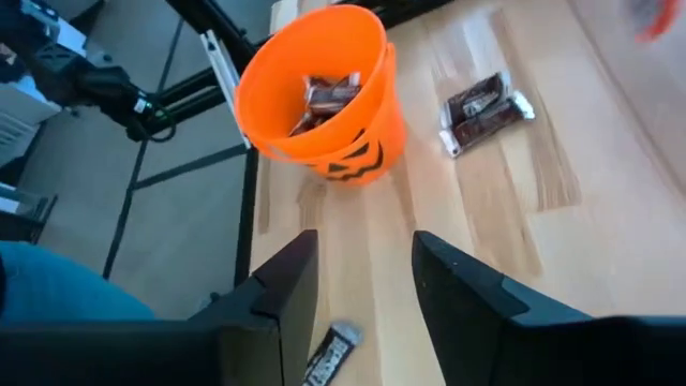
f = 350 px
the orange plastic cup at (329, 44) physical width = 14.1 centimeters.
